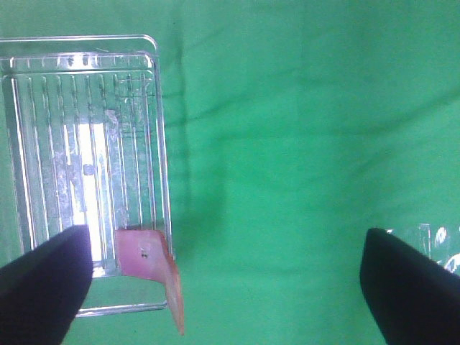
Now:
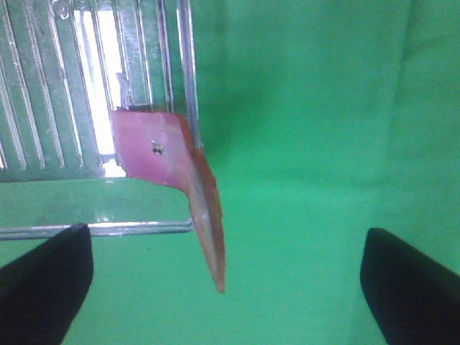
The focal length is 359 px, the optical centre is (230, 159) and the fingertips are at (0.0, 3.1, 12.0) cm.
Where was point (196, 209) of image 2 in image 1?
[169, 294]
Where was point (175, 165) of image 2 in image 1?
[155, 265]
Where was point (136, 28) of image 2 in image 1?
[134, 179]
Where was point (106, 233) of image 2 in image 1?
[109, 313]
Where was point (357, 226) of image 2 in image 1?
[284, 304]
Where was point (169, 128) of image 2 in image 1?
[152, 240]
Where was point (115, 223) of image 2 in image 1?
[115, 306]
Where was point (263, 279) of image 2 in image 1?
out of view
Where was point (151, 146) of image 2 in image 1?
[140, 253]
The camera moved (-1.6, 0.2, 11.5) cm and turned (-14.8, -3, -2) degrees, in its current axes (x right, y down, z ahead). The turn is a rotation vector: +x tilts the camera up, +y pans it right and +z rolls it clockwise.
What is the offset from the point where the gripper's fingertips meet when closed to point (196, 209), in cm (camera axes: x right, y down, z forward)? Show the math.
Match in image 1: (169, 294)
Lens distortion: small, but the parallax is too slight for a reliable depth
Depth by eye ≈ 14.0 cm
Right of the camera = (x − centre x) × depth ÷ focal length = (196 − 230) × 14.0 ÷ 359 = -1.3 cm
Down from the camera = (y − centre y) × depth ÷ focal length = (209 − 159) × 14.0 ÷ 359 = 1.9 cm
Offset = (right, down, depth) − fingertips = (-1.3, 1.9, 14.0) − (0.0, 3.1, 12.0) = (-1.3, -1.2, 2.0) cm
If I closed now, would that point be between the fingertips? no
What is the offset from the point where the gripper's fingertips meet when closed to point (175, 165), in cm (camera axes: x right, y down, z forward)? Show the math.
Match in image 1: (155, 265)
Lens distortion: small
Without the rotation = (155, 265) rotated by (14.8, 3, 2) degrees = (175, 167)
Parallax in y = 167 − 165 = 2 px, too small to triangulate
Depth by eye ≈ 19.5 cm
Right of the camera = (x − centre x) × depth ÷ focal length = (175 − 230) × 19.5 ÷ 359 = -3.0 cm
Down from the camera = (y − centre y) × depth ÷ focal length = (165 − 159) × 19.5 ÷ 359 = 0.3 cm
Offset = (right, down, depth) − fingertips = (-3.0, 0.3, 19.5) − (0.0, 3.1, 12.0) = (-3.0, -2.8, 7.5) cm
If I closed now, would that point be between the fingertips? no
